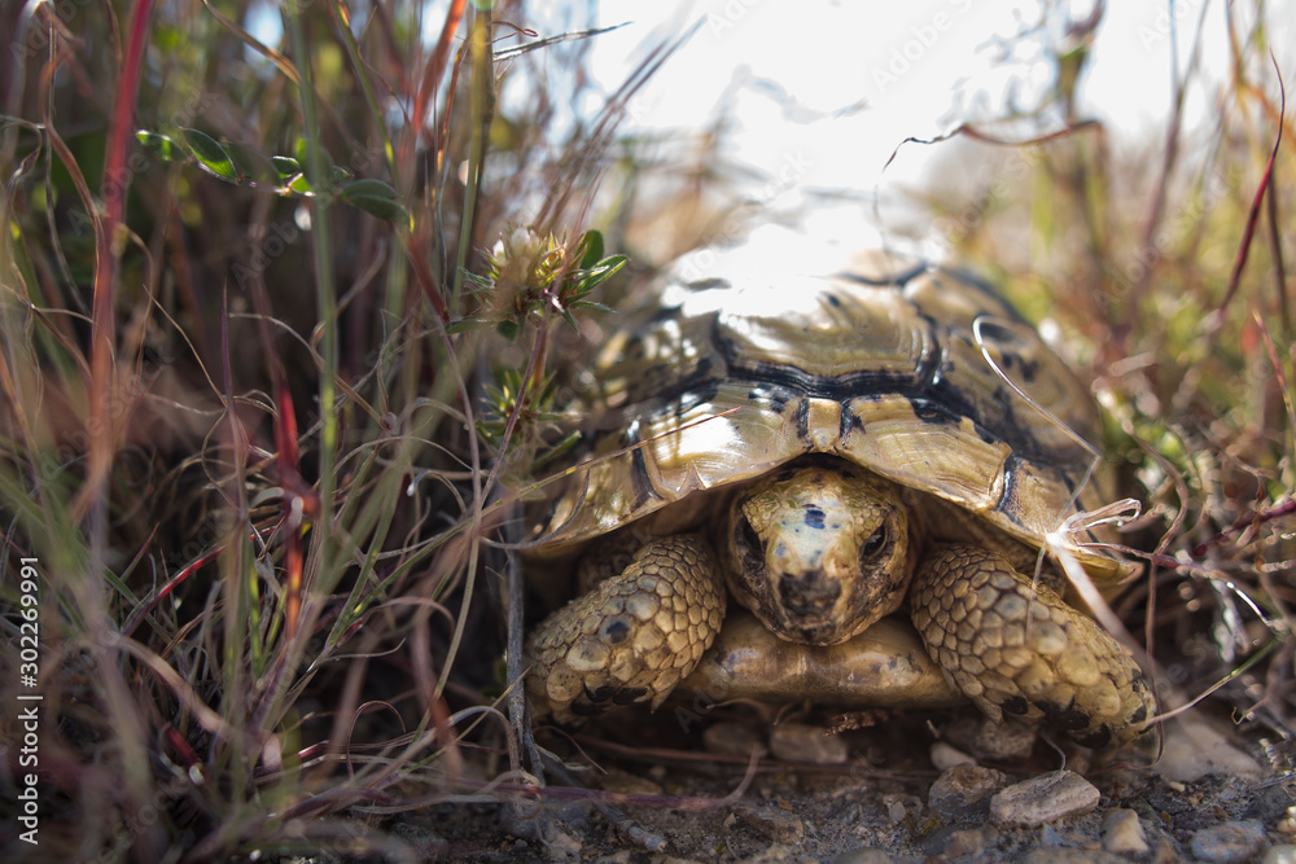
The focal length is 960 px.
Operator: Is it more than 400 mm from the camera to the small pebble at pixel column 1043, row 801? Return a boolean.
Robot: false
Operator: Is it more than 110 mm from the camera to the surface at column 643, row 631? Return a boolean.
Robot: true
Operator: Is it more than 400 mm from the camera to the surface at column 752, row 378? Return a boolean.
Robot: false
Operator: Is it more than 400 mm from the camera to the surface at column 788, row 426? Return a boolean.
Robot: false
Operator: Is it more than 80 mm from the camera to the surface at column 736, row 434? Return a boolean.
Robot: true
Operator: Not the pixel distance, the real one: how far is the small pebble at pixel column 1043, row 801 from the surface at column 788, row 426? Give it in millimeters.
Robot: ~82 mm
